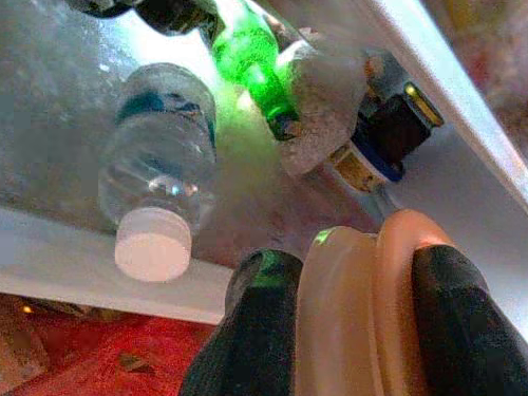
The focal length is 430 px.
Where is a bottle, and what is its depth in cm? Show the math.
Position in the image: (156, 194)
Opposite edges: (102, 171), (211, 174)
Size in the image = √((211 - 102)² + (174 - 171)²) = 109 px
True size ≈ 4.8 cm
Depth = focal length × true size / size in the image = 430 × 4.8 / 109 = 18.9 cm
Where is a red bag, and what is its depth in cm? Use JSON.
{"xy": [119, 371], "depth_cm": 32.7}
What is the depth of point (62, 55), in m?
0.243
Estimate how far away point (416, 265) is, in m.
0.088
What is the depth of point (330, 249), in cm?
9.4
